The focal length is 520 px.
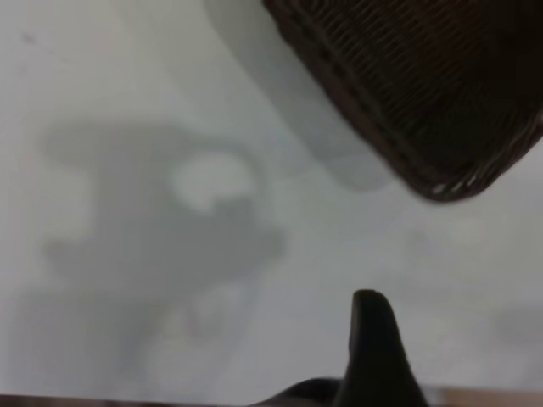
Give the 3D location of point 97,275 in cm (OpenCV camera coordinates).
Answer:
(-12.0, 4.4, 35.0)

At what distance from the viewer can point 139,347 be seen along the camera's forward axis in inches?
14.15

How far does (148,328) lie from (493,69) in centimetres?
31.8

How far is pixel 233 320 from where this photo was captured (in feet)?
1.23

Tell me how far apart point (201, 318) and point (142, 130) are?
137 millimetres

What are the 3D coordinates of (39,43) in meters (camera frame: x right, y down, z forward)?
(-0.151, -0.106, 0.335)

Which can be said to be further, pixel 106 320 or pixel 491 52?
pixel 491 52

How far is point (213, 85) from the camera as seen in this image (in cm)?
36.2

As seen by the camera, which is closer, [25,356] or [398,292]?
[25,356]

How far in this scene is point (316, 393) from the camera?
39.5 centimetres

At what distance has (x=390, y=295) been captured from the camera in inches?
15.97

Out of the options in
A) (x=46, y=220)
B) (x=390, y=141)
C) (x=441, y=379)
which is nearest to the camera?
(x=390, y=141)

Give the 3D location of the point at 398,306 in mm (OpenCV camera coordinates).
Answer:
(95, 76, 408)

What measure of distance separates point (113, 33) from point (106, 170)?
0.09 meters

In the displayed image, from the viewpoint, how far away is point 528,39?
0.40 metres

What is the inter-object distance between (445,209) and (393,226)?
4.6 centimetres

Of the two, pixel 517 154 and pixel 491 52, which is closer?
pixel 517 154

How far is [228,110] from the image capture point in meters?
0.37

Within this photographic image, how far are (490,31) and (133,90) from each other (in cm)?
26.8

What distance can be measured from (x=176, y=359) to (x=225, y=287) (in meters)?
0.06

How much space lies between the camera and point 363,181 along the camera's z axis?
394 millimetres

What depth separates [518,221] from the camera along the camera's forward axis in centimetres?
43.1

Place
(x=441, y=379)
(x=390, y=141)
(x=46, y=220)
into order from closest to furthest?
(x=390, y=141)
(x=46, y=220)
(x=441, y=379)
